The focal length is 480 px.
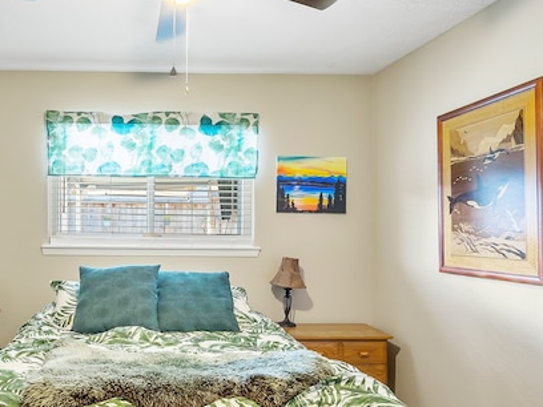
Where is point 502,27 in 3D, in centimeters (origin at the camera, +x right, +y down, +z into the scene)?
(112, -86, 257)

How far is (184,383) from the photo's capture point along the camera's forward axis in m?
1.71

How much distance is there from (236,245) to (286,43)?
1.45 metres

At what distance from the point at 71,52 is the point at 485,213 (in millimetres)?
2661

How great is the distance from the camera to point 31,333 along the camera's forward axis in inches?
97.4

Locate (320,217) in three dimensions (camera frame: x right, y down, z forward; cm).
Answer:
(36, 11, 370)

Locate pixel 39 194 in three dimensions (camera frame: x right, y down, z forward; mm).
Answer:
(-1694, -64, 3366)

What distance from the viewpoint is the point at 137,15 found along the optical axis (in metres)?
2.62

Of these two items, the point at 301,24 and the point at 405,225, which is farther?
the point at 405,225

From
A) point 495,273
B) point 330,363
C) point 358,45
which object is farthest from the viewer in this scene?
point 358,45

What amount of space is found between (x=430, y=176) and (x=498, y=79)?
27.5 inches

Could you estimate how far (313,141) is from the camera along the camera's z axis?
3.73m

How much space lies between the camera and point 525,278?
2.34 metres

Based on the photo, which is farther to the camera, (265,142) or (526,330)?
(265,142)

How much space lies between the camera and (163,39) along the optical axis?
7.86ft

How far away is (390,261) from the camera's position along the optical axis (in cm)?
352

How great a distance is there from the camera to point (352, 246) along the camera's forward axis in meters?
3.73

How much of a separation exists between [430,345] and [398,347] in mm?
375

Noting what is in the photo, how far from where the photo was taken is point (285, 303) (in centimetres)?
349

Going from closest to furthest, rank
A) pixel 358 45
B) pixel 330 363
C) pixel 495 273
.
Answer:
pixel 330 363
pixel 495 273
pixel 358 45

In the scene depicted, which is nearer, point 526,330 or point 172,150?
point 526,330

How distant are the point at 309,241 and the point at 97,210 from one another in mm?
1607

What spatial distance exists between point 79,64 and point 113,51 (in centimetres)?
39
